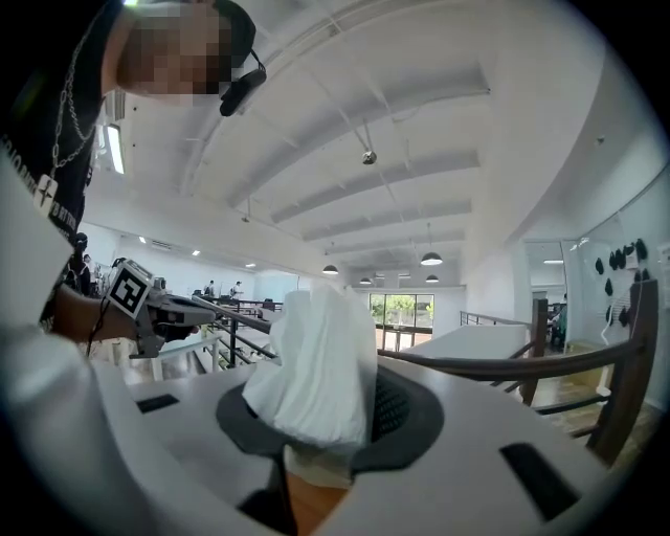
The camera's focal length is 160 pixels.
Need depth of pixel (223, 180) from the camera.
about 278 centimetres
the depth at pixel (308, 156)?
about 224 centimetres
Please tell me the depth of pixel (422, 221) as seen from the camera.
about 410 centimetres
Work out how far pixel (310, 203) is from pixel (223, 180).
about 215 centimetres
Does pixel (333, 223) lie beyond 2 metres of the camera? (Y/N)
Y
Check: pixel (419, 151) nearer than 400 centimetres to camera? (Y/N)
Y
